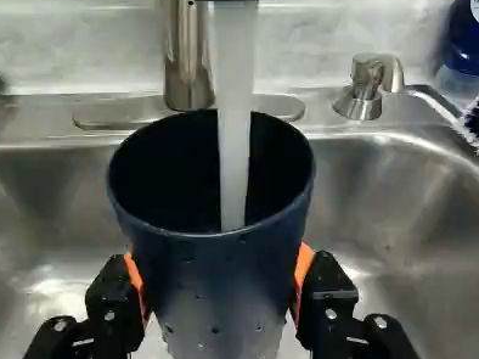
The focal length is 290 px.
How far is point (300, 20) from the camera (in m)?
0.346
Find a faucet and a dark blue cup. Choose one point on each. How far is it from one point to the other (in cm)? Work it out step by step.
Faucet: pixel (375, 72), depth ~ 29.5 cm
Dark blue cup: pixel (219, 286), depth ~ 8.7 cm
Gap in the image plane ~ 21.8 cm
Depth gap = 29.5 - 8.7 = 20.8 cm
Straight-line distance = sqrt(gap in the image plane**2 + depth gap**2) = sqrt(21.8**2 + 20.8**2) = 30.1 cm
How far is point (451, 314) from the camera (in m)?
0.286
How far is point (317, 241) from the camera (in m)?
0.390
